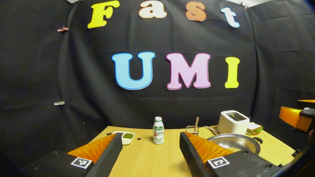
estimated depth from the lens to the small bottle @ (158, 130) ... 641 millimetres
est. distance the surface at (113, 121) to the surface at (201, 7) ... 1387 millimetres
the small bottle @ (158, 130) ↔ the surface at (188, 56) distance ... 622 millimetres
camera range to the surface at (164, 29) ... 827 millimetres
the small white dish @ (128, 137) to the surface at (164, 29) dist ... 918 millimetres
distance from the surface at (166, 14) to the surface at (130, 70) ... 612 millimetres
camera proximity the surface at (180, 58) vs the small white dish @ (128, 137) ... The small white dish @ (128, 137)
